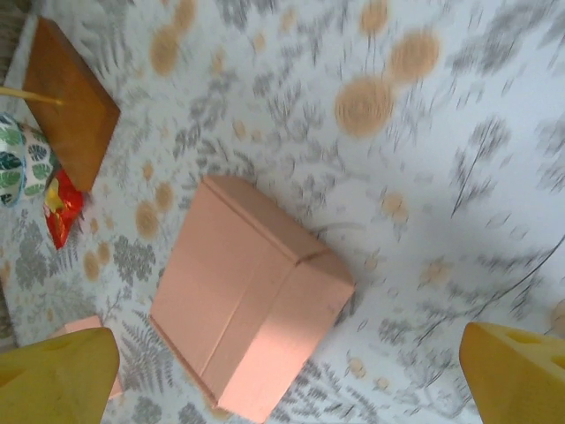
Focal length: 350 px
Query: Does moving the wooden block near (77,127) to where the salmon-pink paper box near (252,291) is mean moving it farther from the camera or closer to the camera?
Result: closer
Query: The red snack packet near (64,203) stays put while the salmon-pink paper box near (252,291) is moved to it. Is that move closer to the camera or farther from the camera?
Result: farther
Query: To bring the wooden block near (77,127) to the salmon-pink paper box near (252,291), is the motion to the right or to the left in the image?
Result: right
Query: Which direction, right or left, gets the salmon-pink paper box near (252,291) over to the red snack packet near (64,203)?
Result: left
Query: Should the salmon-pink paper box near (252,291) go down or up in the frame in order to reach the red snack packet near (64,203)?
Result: up
